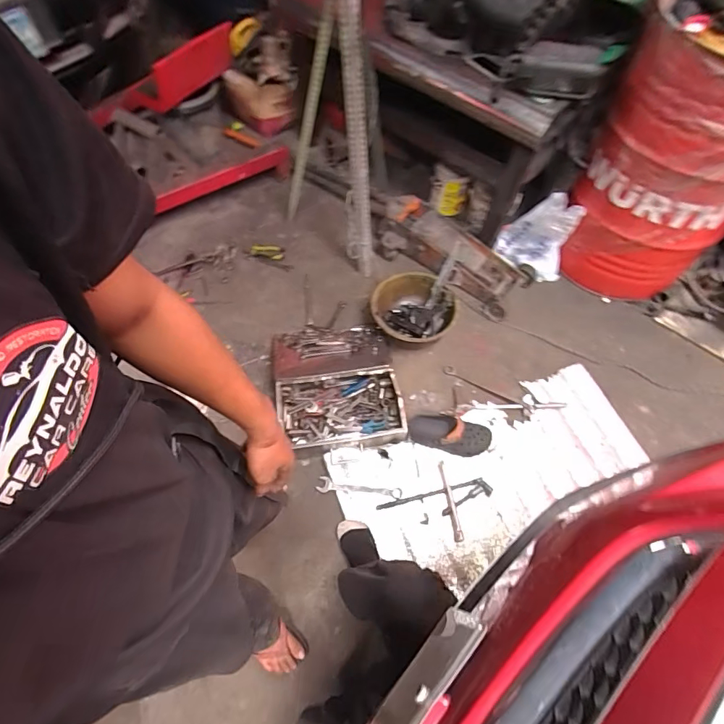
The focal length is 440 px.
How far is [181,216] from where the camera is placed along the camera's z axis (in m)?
2.01

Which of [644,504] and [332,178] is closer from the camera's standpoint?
[644,504]

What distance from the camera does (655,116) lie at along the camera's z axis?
1382mm

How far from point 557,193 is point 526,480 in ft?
3.64

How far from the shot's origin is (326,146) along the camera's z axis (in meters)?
2.18

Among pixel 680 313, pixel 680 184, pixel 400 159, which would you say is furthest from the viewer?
pixel 400 159

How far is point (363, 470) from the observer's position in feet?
4.63

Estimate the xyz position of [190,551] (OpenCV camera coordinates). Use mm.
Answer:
(-193, 212, 497)

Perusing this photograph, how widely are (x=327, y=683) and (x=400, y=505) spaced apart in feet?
1.62

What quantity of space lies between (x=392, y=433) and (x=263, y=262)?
0.94 m

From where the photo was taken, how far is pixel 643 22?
147.0 cm

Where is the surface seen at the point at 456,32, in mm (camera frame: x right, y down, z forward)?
(347, -1210, 1626)

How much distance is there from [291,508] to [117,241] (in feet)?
4.00

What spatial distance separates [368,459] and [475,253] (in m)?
0.91

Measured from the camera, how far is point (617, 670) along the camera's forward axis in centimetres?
34.9

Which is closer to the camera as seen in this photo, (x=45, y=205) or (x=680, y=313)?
(x=45, y=205)

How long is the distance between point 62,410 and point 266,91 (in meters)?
2.44

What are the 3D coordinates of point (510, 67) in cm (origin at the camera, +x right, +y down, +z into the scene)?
(49.6, -98.2, 147.8)

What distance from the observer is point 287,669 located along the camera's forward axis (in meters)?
1.15

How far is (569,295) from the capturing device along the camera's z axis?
181.7 centimetres

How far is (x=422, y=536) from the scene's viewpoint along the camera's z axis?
1.34m

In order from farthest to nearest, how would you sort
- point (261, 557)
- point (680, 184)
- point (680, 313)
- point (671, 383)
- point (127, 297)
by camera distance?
point (680, 313) → point (671, 383) → point (680, 184) → point (261, 557) → point (127, 297)

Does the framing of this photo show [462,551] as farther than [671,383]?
No
